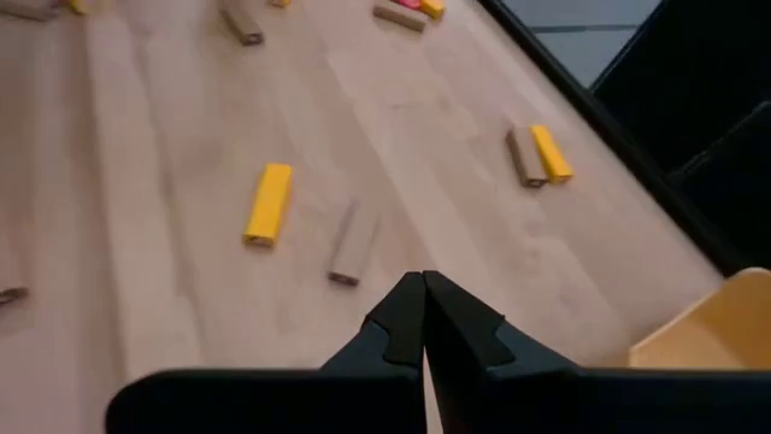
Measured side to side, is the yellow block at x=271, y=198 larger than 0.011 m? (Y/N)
Y
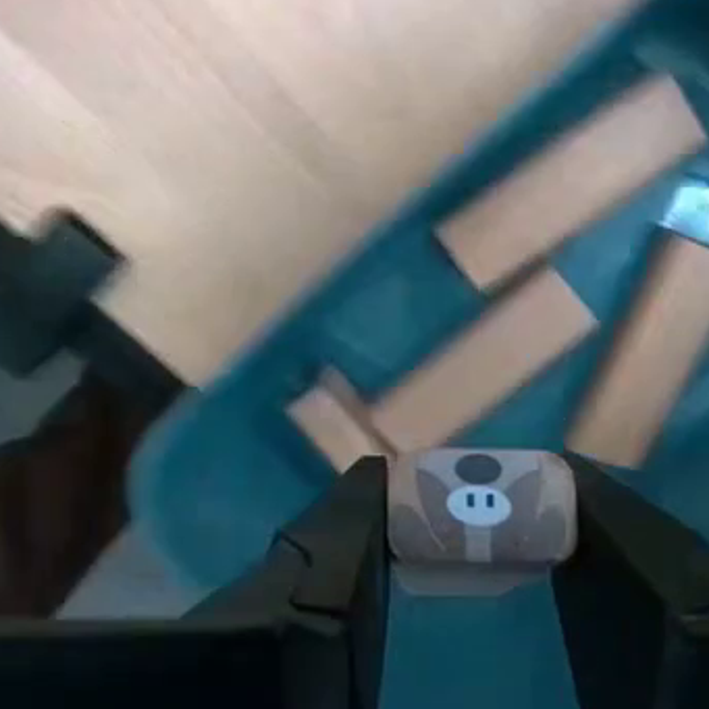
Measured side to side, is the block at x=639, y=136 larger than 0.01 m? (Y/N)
Y
